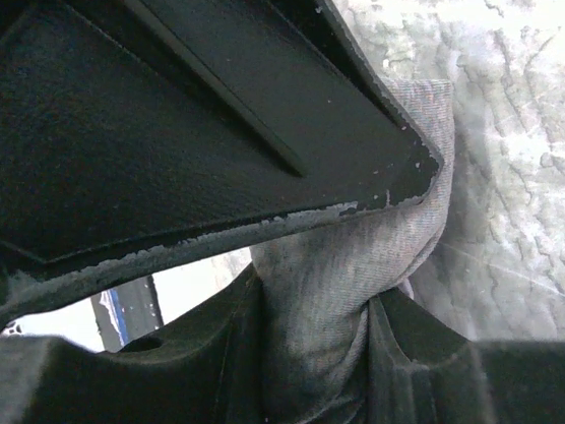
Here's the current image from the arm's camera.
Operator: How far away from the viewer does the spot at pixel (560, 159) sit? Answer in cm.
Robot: 9.9 centimetres
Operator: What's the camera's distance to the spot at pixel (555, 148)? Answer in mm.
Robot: 99 millimetres
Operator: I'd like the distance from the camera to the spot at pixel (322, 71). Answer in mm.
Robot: 79 millimetres
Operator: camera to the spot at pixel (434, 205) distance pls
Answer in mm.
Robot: 100 millimetres
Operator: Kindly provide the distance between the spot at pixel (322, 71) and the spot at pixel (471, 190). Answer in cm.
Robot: 6.3 centimetres
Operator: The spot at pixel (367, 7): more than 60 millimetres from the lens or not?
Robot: yes
